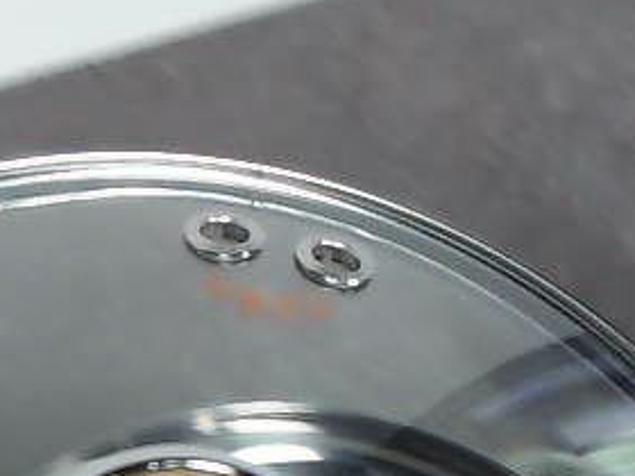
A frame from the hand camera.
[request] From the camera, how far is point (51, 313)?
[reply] 7.0in
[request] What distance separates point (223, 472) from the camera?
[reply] 4.5in
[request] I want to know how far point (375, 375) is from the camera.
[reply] 7.2in
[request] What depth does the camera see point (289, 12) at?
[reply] 34.4in
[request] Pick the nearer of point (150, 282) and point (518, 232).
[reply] point (150, 282)
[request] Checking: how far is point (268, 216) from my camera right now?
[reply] 8.0in
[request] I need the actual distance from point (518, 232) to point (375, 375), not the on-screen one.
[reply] 19.9in
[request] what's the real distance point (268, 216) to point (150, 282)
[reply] 1.2in
